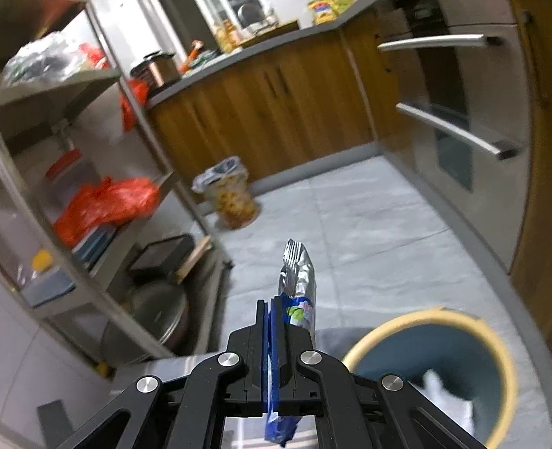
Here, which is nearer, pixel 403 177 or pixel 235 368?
pixel 235 368

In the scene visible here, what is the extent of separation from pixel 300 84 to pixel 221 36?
85.7 centimetres

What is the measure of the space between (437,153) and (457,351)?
1.940 ft

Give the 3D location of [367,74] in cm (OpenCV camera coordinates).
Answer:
(41.2, -68.1, 99.2)

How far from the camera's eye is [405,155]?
3.193 ft

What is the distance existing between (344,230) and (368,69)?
28.04 inches

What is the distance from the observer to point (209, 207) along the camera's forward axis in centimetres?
157.2

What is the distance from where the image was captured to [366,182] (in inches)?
47.38

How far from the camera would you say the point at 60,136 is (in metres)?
0.708

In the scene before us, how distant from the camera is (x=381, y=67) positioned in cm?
80.3

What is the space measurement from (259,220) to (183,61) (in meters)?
1.433

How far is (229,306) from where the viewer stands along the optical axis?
0.883 m

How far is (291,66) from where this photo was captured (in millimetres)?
1120

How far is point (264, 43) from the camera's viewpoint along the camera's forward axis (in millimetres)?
1040

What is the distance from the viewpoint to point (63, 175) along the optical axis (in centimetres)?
59.6

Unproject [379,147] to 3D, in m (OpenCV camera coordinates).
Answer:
(0.578, -0.437, 1.346)

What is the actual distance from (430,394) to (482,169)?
19.00 inches

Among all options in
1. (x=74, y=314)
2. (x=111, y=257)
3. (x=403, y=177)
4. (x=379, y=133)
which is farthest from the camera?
(x=379, y=133)

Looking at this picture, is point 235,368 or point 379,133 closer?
point 235,368

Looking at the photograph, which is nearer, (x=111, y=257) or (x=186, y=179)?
(x=111, y=257)

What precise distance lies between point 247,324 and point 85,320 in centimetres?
56.2

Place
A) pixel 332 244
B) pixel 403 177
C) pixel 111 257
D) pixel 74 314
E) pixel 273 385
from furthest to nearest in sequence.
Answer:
pixel 403 177, pixel 332 244, pixel 74 314, pixel 111 257, pixel 273 385

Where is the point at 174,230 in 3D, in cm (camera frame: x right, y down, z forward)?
(-56.1, 3.0, 137.6)
